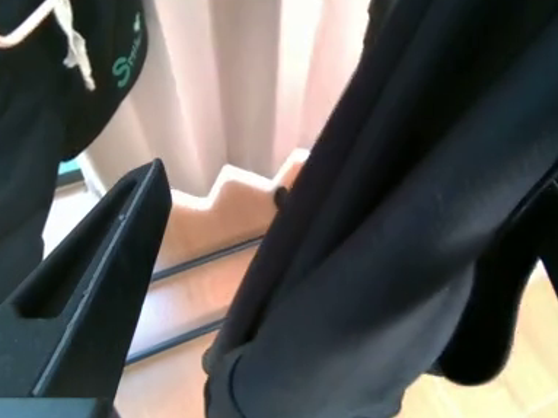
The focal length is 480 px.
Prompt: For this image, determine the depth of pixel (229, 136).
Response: About 45.0 inches.

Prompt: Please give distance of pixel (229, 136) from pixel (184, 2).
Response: Looks like 16.4 inches.

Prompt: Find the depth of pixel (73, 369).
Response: Approximately 4.1 inches.

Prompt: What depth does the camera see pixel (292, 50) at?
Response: It's roughly 35.0 inches from the lens.

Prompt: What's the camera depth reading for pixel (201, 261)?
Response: Pixel (201, 261) sits about 47.2 inches away.

